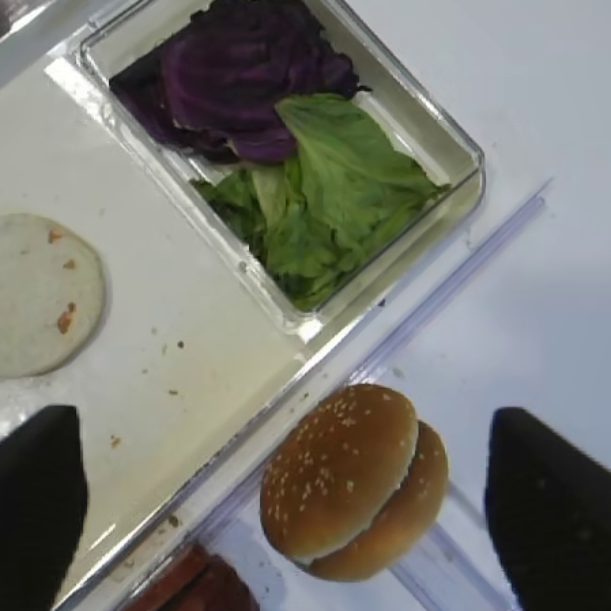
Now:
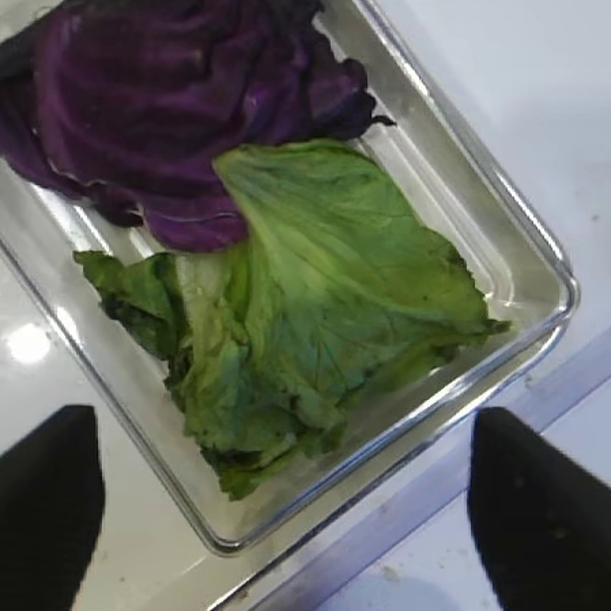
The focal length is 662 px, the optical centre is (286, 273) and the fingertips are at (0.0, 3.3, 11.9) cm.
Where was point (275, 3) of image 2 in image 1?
[297, 26]
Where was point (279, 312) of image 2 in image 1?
[319, 187]
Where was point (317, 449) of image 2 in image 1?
[349, 266]
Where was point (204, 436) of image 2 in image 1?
[280, 266]
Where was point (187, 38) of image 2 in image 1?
[254, 40]
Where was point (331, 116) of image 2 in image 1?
[335, 84]
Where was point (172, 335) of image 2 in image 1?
[250, 222]
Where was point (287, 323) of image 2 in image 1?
[324, 194]
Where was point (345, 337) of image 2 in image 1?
[357, 204]
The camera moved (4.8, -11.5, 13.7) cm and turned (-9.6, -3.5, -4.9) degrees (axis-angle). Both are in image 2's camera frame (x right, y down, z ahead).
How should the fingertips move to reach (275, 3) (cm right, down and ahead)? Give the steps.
Match in image 1: (297, 26)
Lens distortion: small
Corrected for the turn = (297, 26) rotated by (9.6, 3.5, 4.9) degrees = (368, -107)
Parallax in y = -107 - 3 = -110 px
Pixels from centre = -107 - 273 = -380 px
Depth = (focal length * move down - pixels from centre * move ahead) / parallax = (662 * (-11.5) - (-380) * 13.7) / (-110) = (-7613 - (-5206)) / (-110) = -2407 / (-110) = 21.9 cm
Right of the camera = (x - centre x) * depth / focal length = (275 - 286) * 21.9 / 662 = -0.4 cm
Down from the camera = (y - centre y) * depth / focal length = (3 - 273) * 21.9 / 662 = -8.9 cm
Offset = (right, down, depth) - fingertips = (-0.4, -8.9, 21.9) - (0.0, 3.3, 11.9) = (-0.4, -12.2, 10.0) cm
Is that point where the fingertips would close? no
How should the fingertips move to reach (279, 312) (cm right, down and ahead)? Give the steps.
Match in image 1: (319, 187)
Lens distortion: small
Corrected for the turn = (319, 187) rotated by (9.6, 3.5, 4.9) degrees = (374, 75)
Parallax in y = 75 - 312 = -237 px
Pixels from centre = 75 - 273 = -198 px
Depth = (focal length * move down - pixels from centre * move ahead) / parallax = (662 * (-11.5) - (-198) * 13.7) / (-237) = (-7613 - (-2712.6)) / (-237) = -4900.4 / (-237) = 20.7 cm
Right of the camera = (x - centre x) * depth / focal length = (279 - 286) * 20.7 / 662 = -0.2 cm
Down from the camera = (y - centre y) * depth / focal length = (312 - 273) * 20.7 / 662 = 1.2 cm
Offset = (right, down, depth) - fingertips = (-0.2, 1.2, 20.7) - (0.0, 3.3, 11.9) = (-0.2, -2.1, 8.8) cm
Is that point where the fingertips would close? no
